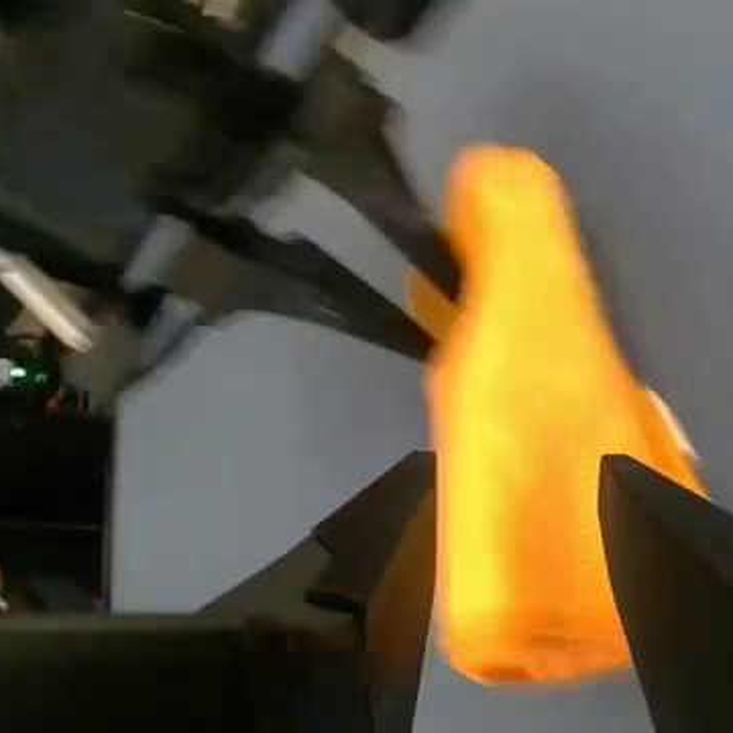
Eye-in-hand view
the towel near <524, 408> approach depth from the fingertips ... 6.2cm
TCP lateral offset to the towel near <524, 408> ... right: 0.8cm
